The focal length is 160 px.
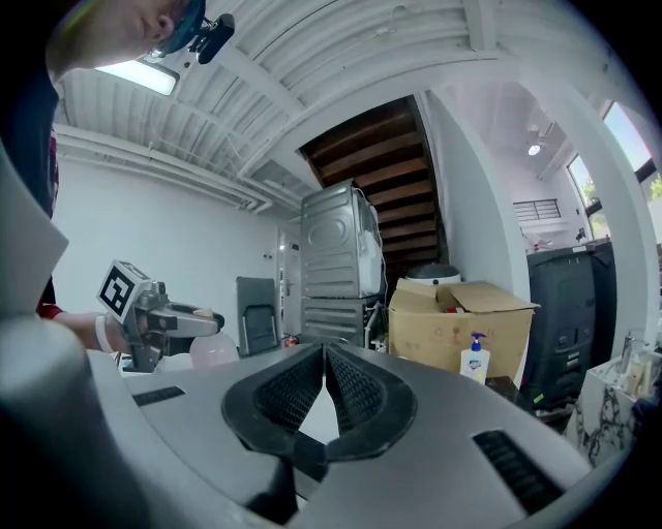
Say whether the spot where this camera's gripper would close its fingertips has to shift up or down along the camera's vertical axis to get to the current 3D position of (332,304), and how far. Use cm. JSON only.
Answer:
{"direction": "down", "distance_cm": 21.6}

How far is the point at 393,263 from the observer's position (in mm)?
2417

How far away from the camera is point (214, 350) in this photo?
18.9 centimetres

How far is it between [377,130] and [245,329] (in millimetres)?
2791

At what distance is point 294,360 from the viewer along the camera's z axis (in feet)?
0.252

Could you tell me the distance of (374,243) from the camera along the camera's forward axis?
1.117m

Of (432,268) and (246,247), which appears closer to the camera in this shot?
(432,268)

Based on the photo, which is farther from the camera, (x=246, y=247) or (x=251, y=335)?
(x=246, y=247)

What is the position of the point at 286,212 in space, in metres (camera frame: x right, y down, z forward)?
(-0.835, -0.970, 2.769)

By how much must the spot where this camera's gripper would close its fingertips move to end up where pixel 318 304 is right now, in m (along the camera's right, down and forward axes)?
(-0.084, 0.232, 0.982)

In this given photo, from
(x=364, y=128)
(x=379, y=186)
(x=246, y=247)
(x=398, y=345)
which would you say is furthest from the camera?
(x=246, y=247)

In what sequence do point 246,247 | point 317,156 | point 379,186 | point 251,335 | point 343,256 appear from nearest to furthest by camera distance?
point 343,256, point 317,156, point 379,186, point 251,335, point 246,247

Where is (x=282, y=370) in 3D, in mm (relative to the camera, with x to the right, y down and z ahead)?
(-23, 51, 64)

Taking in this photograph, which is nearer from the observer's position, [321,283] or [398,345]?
[398,345]

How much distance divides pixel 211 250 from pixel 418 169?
8.855 ft

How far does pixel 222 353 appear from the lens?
19.6 centimetres

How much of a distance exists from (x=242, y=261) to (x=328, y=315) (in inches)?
70.92

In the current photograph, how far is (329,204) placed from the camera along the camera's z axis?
1.110m

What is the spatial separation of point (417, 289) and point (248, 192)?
2266 millimetres

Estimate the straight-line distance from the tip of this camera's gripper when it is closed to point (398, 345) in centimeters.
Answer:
58.4

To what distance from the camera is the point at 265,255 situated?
2.531 m

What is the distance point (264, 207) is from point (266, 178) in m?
0.445

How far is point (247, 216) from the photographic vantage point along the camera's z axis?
2.319 meters

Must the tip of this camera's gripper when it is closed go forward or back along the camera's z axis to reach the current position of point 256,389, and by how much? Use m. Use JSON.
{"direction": "back", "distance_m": 0.059}

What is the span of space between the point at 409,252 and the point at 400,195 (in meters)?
0.989

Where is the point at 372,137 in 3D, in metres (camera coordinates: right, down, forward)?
(0.421, -1.269, 1.287)

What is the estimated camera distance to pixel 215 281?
1.826 m
